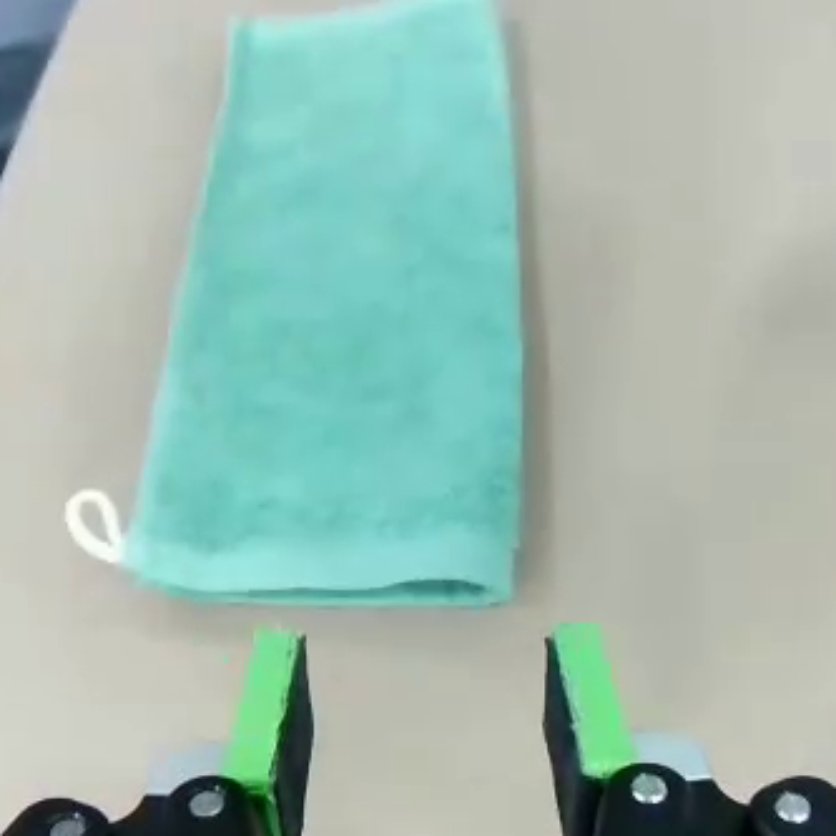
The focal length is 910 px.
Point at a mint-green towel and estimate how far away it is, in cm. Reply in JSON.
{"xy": [332, 460], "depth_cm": 39.7}
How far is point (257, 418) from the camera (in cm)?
41.2
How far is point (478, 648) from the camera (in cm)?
35.5
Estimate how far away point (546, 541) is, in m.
0.371
